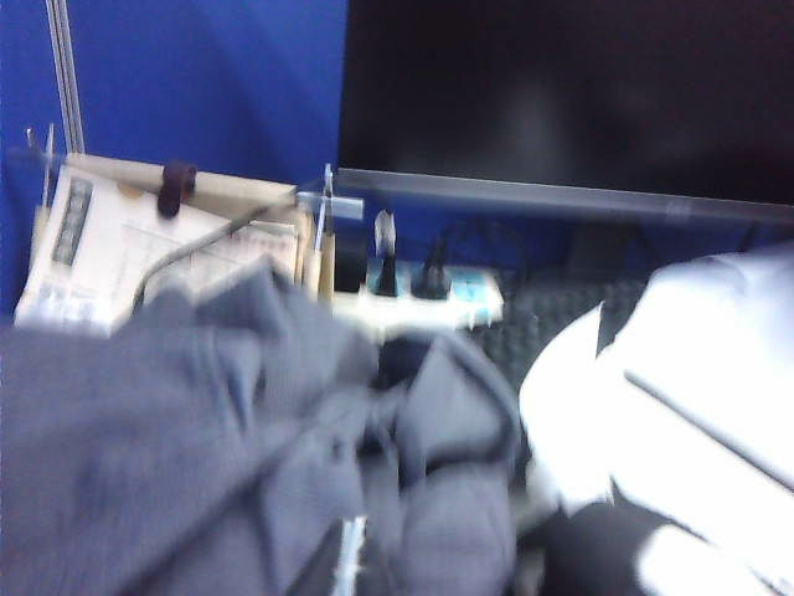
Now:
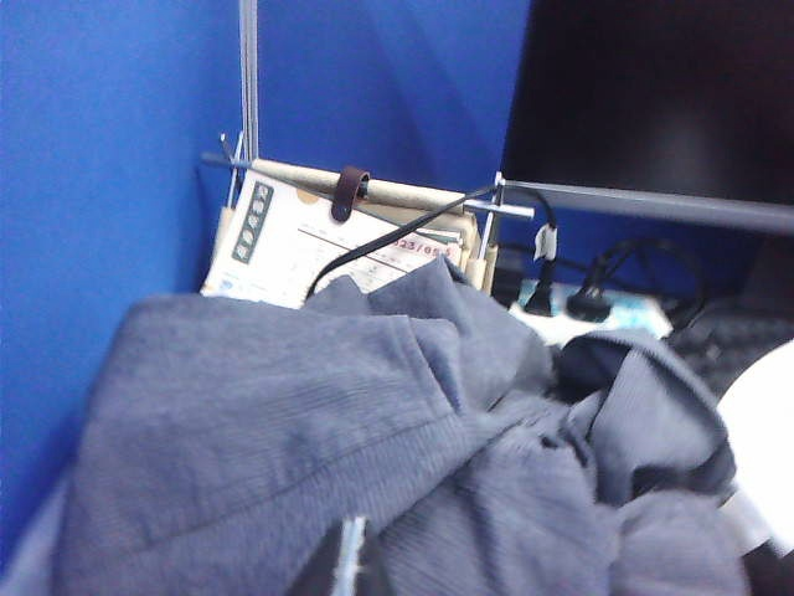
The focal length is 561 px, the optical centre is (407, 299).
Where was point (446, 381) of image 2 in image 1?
[239, 398]
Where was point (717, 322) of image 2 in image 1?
[538, 294]
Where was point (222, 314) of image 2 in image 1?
[19, 341]
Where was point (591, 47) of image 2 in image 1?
[412, 42]
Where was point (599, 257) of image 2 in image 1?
[438, 238]
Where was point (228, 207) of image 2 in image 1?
[44, 206]
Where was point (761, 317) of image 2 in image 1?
[577, 285]
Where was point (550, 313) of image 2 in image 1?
[395, 293]
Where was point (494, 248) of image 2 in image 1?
[331, 237]
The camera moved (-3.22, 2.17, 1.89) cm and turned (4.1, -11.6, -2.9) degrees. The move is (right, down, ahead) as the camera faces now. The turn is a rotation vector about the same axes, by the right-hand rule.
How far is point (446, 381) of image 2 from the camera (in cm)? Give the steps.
Same point in image 1: (239, 398)
Lens distortion: small
Without the rotation = (239, 398) rotated by (-4.1, 11.6, 2.9) degrees = (350, 430)
Disparity in x = 350 - 446 = -96 px
Pixels from centre = 350 - 407 = -57 px
Depth = (focal length · move right - pixels from centre · move ahead) / disparity = (561 · (-3.22) - (-57) · 1.89) / (-96) = (-1806.42 - (-107.73)) / (-96) = -1698.69 / (-96) = 17.7 cm
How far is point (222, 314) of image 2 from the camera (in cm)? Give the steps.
Same point in image 1: (19, 341)
Lens distortion: small
Without the rotation = (19, 341) rotated by (-4.1, 11.6, 2.9) degrees = (164, 360)
Disparity in x = 164 - 222 = -58 px
Pixels from centre = 164 - 407 = -243 px
Depth = (focal length · move right - pixels from centre · move ahead) / disparity = (561 · (-3.22) - (-243) · 1.89) / (-58) = (-1806.42 - (-459.27)) / (-58) = -1347.15 / (-58) = 23.2 cm
